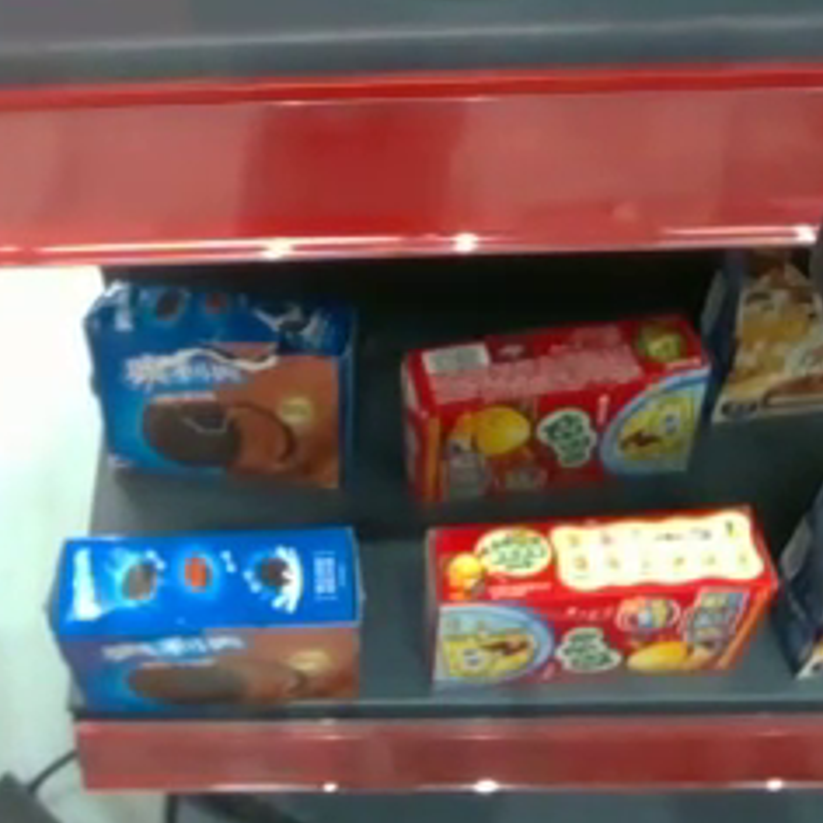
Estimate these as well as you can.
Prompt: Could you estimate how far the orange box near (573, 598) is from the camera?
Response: The depth is 46.0 centimeters.

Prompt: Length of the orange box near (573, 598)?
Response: I'd put the orange box near (573, 598) at 14.2 centimeters.

